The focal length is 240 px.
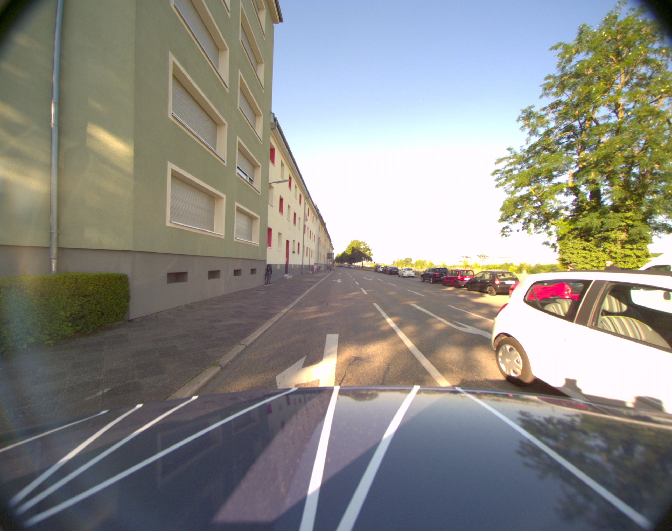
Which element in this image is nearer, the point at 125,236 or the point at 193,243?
the point at 125,236

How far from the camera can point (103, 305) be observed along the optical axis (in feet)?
14.9

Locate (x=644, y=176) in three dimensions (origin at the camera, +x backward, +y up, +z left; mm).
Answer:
(-12415, 4831, -16165)

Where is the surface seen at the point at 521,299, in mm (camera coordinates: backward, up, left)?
(-3002, -392, -2346)

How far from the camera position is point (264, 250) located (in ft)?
47.4

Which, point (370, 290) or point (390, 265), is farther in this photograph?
point (390, 265)

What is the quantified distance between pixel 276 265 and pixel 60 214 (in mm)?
13706

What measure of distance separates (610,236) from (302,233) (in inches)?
1025

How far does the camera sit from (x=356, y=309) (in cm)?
857

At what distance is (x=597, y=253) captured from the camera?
1401cm

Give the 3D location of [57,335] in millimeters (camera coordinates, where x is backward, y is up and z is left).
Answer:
(-3869, -1104, 4579)

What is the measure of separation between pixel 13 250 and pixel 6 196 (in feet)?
3.25

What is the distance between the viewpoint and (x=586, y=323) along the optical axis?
2.21m

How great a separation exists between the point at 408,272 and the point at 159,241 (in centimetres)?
3116

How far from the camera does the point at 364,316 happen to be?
7.38m

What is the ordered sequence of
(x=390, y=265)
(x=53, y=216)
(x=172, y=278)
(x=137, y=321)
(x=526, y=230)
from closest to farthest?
(x=53, y=216) < (x=137, y=321) < (x=172, y=278) < (x=526, y=230) < (x=390, y=265)

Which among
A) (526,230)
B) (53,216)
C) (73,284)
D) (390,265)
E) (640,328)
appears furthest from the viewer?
(390,265)

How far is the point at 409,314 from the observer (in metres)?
7.82

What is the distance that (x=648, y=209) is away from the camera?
1243 centimetres

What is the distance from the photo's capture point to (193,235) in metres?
7.54

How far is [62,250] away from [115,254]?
30.8 inches

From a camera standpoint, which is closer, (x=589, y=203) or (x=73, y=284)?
(x=73, y=284)

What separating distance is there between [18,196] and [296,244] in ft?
72.2
